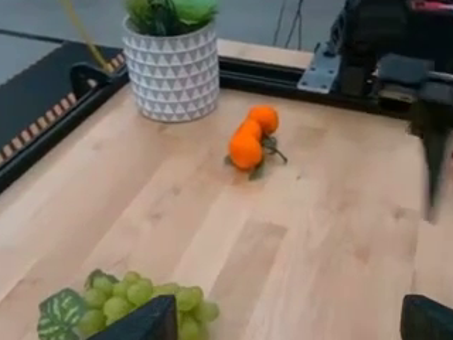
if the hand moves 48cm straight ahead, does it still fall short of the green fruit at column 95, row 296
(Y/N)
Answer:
N.
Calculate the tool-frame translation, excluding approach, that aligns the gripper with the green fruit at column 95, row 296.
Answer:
Left: 14.0cm; down: 12.6cm.
